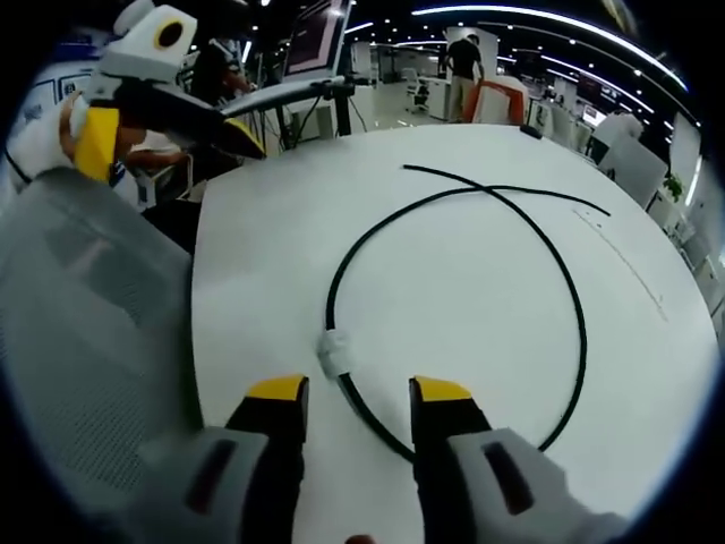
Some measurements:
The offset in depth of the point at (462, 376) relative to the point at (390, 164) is -222 millimeters.
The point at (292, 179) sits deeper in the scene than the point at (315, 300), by 157 millimeters.
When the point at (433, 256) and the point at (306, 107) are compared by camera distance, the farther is the point at (306, 107).
